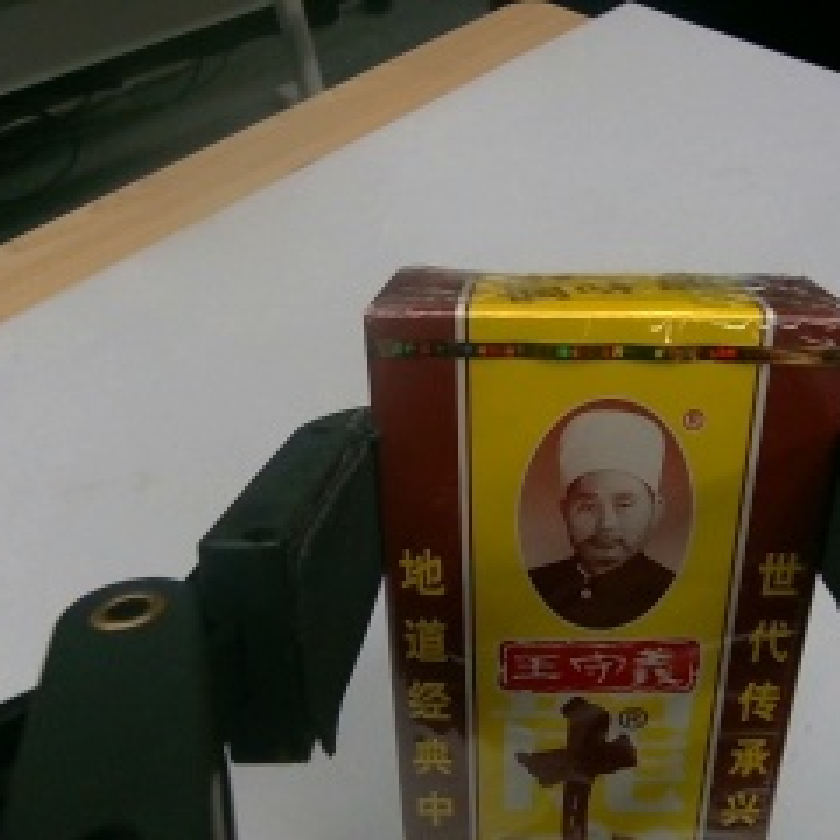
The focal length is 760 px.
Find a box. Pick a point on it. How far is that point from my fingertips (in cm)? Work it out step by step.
Where the fingertips would meet: at (593, 471), depth ≈ 11.4 cm
Box: at (614, 411), depth ≈ 8.7 cm
Forward = object depth - fingertip depth = 8.7 - 11.4 = -2.7 cm
Right of the fingertips ≈ 0.0 cm
Down from the fingertips ≈ -0.9 cm
Total distance = sqrt(forward^2 + right^2 + down^2) = sqrt((-2.7)^2 + 0.0^2 + (-0.9)^2) = 2.8 cm
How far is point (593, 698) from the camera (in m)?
0.101
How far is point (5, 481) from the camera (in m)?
0.267
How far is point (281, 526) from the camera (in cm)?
6.9
